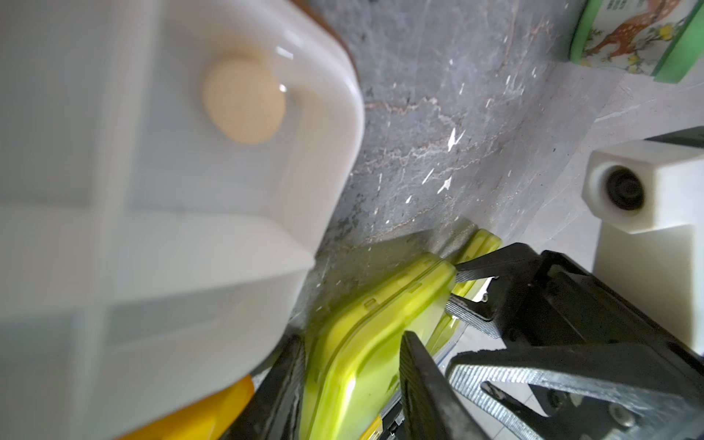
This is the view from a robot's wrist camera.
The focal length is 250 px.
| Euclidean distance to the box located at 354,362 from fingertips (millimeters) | 11 |
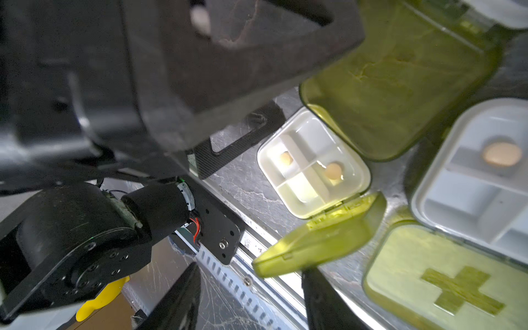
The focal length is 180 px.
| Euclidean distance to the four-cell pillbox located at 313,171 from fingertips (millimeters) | 76 |
